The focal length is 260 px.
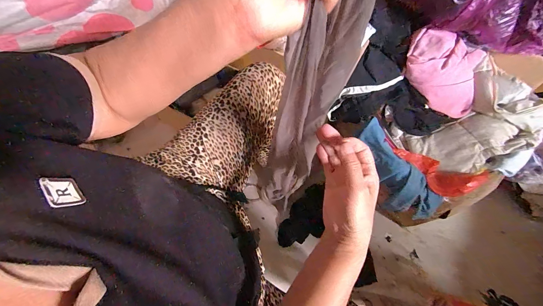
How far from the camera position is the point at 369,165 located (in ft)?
1.12

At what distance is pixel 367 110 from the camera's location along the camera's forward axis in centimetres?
67.8

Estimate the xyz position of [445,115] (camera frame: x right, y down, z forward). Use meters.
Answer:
(0.437, -0.094, 0.654)

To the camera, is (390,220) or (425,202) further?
(390,220)

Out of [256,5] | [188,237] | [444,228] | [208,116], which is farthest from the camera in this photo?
[444,228]

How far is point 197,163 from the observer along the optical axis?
1.664 ft

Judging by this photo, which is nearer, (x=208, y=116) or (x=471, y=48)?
(x=208, y=116)

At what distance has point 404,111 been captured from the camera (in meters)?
0.66

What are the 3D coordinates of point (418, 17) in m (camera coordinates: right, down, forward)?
(0.341, -0.314, 0.606)

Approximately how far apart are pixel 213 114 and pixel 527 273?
1064mm

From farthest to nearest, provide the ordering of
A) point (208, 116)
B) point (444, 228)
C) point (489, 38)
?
point (444, 228)
point (489, 38)
point (208, 116)

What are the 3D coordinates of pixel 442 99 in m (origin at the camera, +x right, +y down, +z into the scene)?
(0.413, -0.129, 0.632)

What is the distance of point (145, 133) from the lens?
0.73m

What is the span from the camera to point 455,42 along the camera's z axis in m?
0.62

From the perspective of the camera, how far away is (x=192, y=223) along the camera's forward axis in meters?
0.33

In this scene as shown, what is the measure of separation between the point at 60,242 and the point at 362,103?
0.65 m

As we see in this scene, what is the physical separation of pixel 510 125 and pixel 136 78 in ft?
2.65

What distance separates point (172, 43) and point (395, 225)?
2.921 ft

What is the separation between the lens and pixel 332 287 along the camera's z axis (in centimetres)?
31.0

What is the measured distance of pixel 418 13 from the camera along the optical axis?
0.60m

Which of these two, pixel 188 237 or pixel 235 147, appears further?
pixel 235 147

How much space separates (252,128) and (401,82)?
39.1cm

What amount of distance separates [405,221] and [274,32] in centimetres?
86.3
